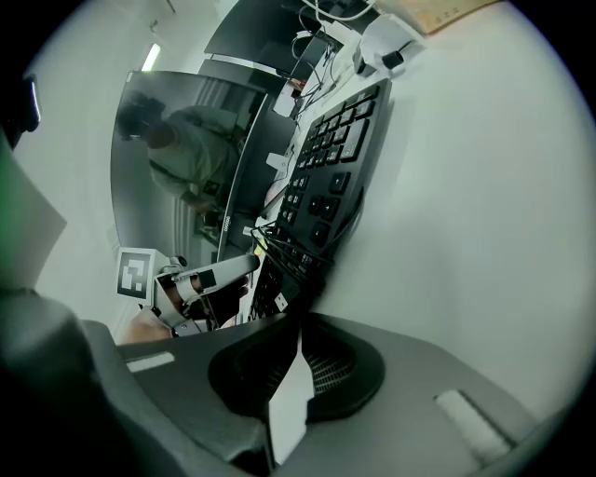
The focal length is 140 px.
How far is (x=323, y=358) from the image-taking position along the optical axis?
0.072 metres

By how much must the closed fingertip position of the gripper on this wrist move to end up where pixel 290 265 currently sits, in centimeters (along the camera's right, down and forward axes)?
(0.0, -3.2, 1.5)

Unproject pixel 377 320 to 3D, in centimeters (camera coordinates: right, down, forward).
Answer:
(4.3, 4.2, 6.4)

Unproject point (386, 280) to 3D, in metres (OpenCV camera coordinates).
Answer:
(0.047, 0.021, 0.066)

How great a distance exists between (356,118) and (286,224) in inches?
4.51

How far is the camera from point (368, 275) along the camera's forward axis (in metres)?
0.078

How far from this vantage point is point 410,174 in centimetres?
6.2

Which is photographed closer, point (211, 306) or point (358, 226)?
point (358, 226)

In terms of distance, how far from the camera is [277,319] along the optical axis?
8.8cm

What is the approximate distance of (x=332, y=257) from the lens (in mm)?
105

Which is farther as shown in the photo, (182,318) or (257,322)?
(182,318)

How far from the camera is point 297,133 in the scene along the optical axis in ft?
1.056

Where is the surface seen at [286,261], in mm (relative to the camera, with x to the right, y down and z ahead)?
(-11, 18, 126)

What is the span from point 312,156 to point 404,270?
0.127 metres

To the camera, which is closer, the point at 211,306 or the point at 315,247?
the point at 315,247

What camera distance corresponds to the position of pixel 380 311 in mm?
64

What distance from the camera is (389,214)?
0.072 meters

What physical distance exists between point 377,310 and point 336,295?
0.034 meters

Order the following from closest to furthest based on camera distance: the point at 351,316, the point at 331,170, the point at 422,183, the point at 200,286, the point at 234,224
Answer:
1. the point at 422,183
2. the point at 351,316
3. the point at 331,170
4. the point at 200,286
5. the point at 234,224

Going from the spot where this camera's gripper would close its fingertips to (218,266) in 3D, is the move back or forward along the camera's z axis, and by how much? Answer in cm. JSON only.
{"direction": "forward", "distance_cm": 4.5}

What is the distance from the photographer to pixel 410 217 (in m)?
0.061

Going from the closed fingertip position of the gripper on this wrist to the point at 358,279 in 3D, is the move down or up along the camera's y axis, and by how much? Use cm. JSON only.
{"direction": "up", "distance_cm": 2.9}

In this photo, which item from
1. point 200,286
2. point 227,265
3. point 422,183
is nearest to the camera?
point 422,183

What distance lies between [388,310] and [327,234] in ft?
0.197

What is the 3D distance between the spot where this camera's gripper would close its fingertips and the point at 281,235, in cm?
7.2

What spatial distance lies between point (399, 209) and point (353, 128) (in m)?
0.069

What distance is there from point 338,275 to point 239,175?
297 mm
